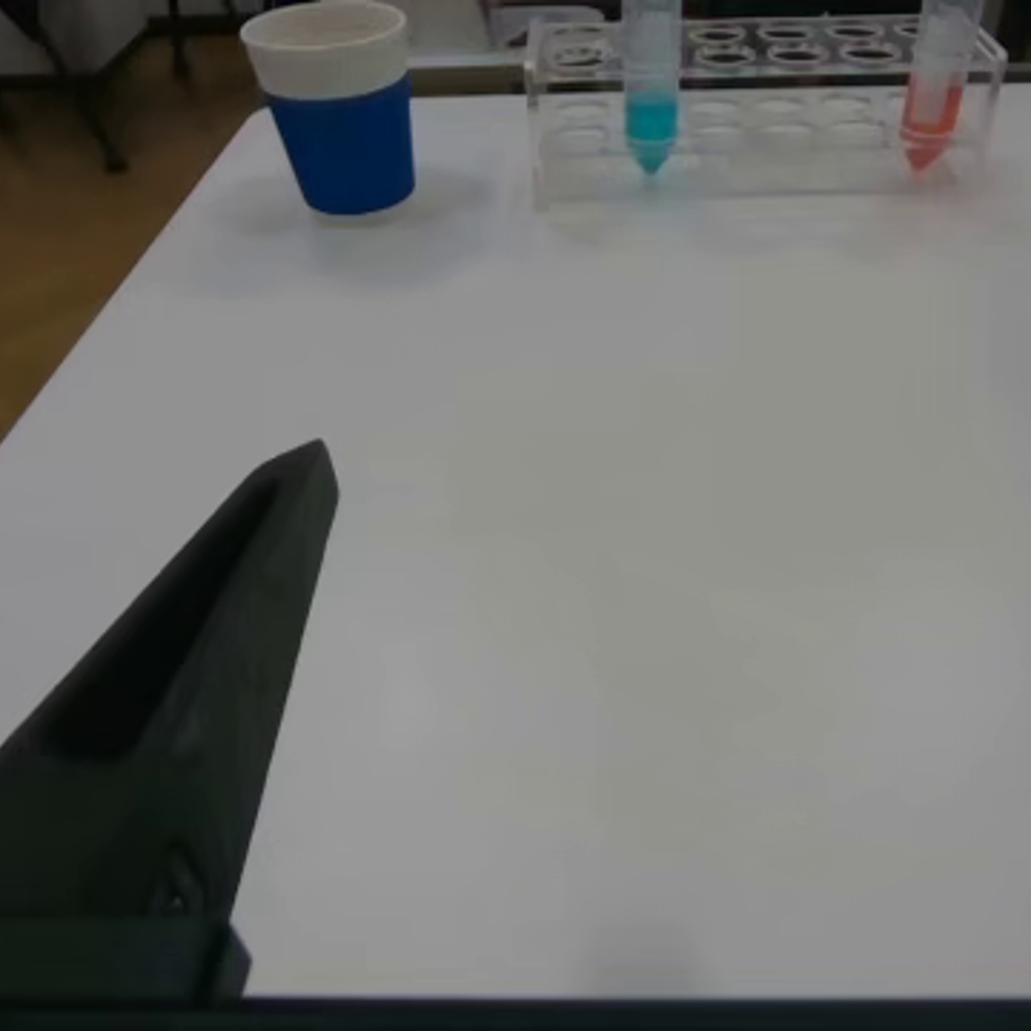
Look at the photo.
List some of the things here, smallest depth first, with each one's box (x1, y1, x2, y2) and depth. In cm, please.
- blue and white paper cup: [241, 0, 415, 215], 42.3 cm
- tube with blue liquid: [621, 0, 682, 175], 44.9 cm
- tube with red liquid: [899, 0, 982, 172], 44.9 cm

